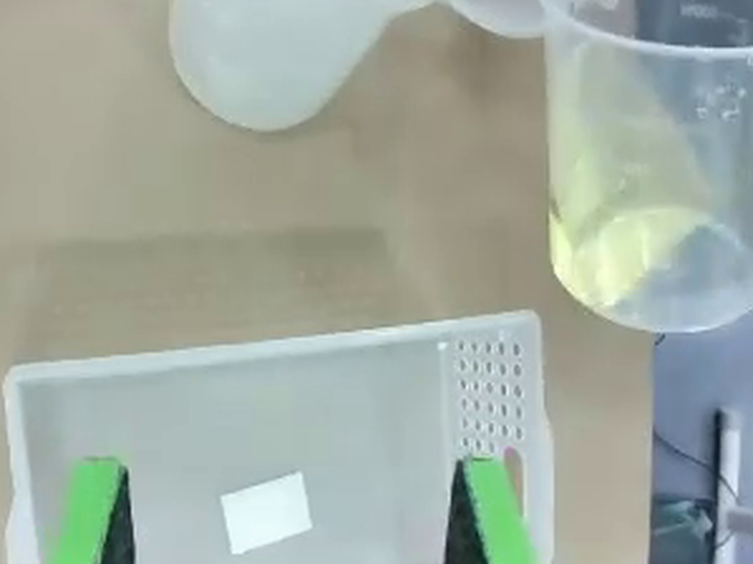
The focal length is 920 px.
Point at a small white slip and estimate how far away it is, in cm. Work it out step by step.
Location: (268, 512)
Edge pixels: (225, 526), (307, 501)
Size in pixels = sqrt((307 - 225)^2 + (526 - 501)^2) = 86 px
Physical size: about 5.0 cm
Distance = focal length * physical size / size in pixels = 920 * 5.0 / 86 = 53.5 cm
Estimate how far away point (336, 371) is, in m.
0.520
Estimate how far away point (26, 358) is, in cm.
45.2
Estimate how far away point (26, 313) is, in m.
0.452
